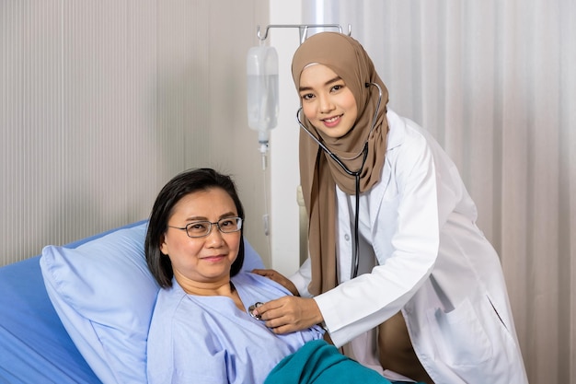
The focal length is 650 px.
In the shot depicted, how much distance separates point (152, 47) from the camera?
207 cm

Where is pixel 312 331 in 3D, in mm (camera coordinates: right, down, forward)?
(59, 337, 1563)

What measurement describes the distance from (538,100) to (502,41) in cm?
29

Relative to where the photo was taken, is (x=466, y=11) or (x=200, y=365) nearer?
(x=200, y=365)

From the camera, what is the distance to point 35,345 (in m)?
1.25

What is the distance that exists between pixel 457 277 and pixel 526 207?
3.90 feet

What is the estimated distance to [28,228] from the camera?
1.55 meters

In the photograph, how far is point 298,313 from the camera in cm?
150

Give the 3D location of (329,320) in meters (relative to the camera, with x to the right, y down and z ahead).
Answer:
(0.10, 0.31, 1.56)

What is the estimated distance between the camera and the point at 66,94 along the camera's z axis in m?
1.66

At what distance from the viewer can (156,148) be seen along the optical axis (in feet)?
6.95

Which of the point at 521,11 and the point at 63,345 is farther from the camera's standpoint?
the point at 521,11

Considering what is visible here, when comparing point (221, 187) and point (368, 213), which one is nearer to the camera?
point (221, 187)

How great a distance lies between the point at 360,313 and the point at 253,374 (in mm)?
343

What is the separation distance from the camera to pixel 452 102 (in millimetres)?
2816

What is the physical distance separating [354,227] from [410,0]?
4.70ft

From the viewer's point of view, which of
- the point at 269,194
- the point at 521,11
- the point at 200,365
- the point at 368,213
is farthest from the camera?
the point at 269,194

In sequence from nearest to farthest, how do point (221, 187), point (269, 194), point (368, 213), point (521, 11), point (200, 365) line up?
point (200, 365) → point (221, 187) → point (368, 213) → point (521, 11) → point (269, 194)

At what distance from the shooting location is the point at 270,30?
10.6 feet

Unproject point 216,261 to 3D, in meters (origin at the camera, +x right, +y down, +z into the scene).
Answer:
(-0.16, 0.16, 1.47)

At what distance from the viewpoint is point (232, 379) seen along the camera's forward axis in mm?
1334

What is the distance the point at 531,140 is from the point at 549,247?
18.3 inches

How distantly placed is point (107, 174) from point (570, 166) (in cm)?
193
